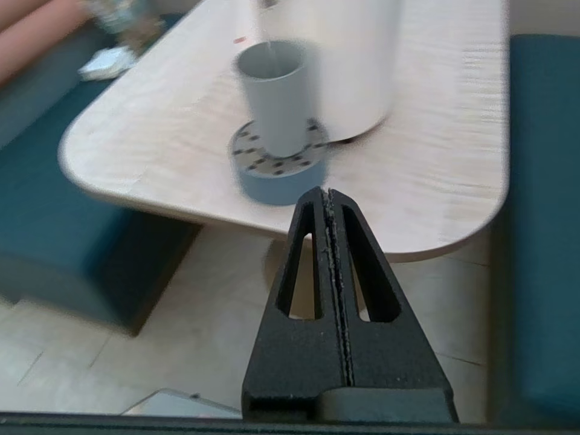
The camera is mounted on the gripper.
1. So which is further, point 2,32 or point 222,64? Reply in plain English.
Depth comparison of point 2,32 and point 222,64: the farther is point 2,32.
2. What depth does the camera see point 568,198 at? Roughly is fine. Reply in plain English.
Point 568,198 sits 809 mm from the camera.
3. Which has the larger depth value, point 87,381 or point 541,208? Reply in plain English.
Ranking point 87,381 and point 541,208 by depth, the farther comes out as point 87,381.
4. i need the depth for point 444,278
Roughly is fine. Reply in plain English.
In this image, the depth of point 444,278 is roughly 1229 mm.
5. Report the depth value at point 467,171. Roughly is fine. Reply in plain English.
Relative to the camera, point 467,171 sits at a depth of 484 mm.
